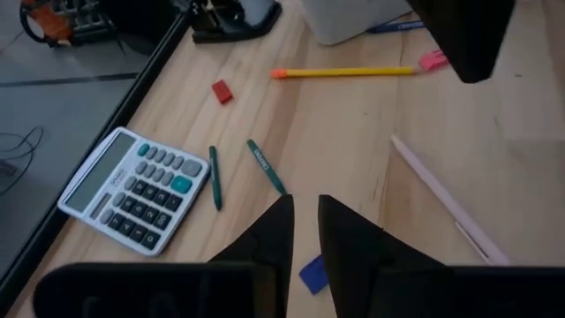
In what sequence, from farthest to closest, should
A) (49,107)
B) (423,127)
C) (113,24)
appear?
(49,107)
(113,24)
(423,127)

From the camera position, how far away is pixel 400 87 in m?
0.312

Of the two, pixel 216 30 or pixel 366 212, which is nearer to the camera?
pixel 366 212

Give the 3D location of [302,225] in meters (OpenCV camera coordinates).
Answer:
(0.016, 0.059, 0.264)

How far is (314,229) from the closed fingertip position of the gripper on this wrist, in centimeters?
15.6

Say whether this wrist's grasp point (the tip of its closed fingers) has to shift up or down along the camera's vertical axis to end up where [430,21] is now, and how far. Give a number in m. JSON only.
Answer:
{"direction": "up", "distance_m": 0.090}

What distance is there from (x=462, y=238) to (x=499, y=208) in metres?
0.038

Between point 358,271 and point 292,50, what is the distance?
15.23 inches

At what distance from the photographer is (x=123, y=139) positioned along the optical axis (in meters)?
0.360

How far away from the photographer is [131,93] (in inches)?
17.95

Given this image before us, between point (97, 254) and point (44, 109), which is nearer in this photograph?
point (97, 254)

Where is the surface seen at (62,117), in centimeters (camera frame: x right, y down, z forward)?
(-187.8, -36.8, 239.0)

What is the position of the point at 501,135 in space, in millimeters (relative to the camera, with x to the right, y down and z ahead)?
(191, -23, 249)

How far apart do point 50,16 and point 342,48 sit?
3342mm

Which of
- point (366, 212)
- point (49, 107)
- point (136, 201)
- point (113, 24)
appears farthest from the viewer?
point (49, 107)

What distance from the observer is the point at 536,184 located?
221 millimetres

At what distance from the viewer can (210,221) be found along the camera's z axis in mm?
299

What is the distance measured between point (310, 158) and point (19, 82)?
406.2 cm

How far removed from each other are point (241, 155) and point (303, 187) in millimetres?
91

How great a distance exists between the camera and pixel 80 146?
2.093 meters

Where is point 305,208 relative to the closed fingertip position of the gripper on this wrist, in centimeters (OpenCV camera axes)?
(0.9, 2.6, 16.3)

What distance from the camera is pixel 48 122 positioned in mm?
2427

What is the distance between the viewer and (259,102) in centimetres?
37.1

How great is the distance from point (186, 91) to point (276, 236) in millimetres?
414

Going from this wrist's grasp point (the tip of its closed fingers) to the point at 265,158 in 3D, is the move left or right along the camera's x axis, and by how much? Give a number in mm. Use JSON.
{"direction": "left", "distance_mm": 31}

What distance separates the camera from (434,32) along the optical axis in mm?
145

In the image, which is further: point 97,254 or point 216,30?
point 216,30
